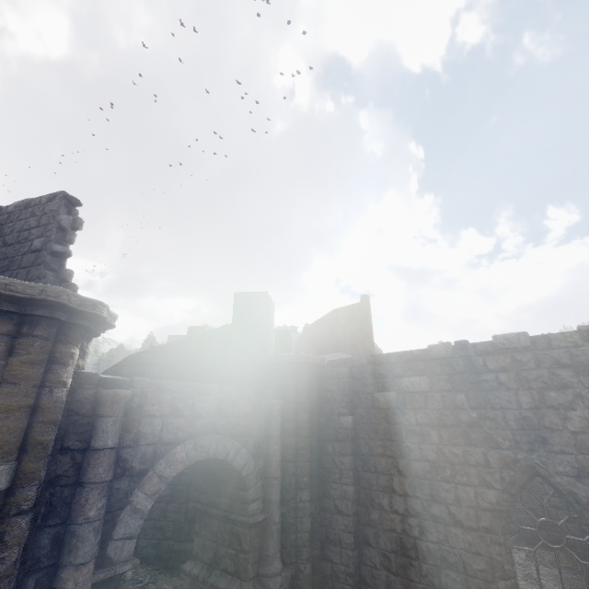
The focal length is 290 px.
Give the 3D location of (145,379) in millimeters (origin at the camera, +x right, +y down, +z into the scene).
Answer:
(-3012, 1725, 5969)

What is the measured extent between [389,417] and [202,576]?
6171 mm

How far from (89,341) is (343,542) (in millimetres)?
7967

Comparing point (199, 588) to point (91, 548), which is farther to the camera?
point (199, 588)

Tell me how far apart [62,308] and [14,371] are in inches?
40.3

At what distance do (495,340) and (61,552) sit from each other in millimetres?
9211

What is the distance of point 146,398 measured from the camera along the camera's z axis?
5887 millimetres

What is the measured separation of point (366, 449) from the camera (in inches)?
332

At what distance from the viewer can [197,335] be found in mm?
11195

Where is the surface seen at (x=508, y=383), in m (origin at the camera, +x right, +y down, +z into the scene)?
(4.92, 2.04, 6.78)

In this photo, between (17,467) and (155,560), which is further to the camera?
(155,560)

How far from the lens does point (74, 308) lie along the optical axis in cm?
469

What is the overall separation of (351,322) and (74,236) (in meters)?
39.5

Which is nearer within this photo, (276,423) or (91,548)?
(91,548)

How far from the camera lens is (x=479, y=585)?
19.9 ft

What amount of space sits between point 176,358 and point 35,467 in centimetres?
693

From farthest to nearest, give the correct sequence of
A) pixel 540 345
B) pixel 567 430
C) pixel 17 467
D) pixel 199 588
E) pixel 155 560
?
1. pixel 155 560
2. pixel 199 588
3. pixel 540 345
4. pixel 567 430
5. pixel 17 467

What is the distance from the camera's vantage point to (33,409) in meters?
4.29

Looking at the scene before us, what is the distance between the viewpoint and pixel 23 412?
4109 mm

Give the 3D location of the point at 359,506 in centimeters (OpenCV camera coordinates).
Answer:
(178, 583, 809)

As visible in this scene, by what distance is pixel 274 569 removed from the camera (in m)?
7.06

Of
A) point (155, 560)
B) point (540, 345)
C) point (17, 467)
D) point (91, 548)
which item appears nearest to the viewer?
point (17, 467)

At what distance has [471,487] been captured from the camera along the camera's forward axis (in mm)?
6621
